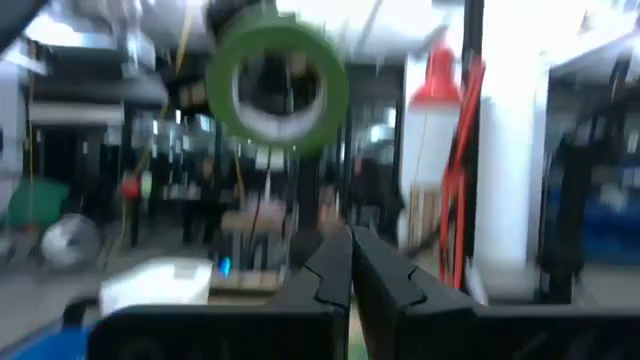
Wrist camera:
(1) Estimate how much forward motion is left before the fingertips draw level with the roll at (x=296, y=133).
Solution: 19.9 cm
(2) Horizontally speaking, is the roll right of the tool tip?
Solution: No
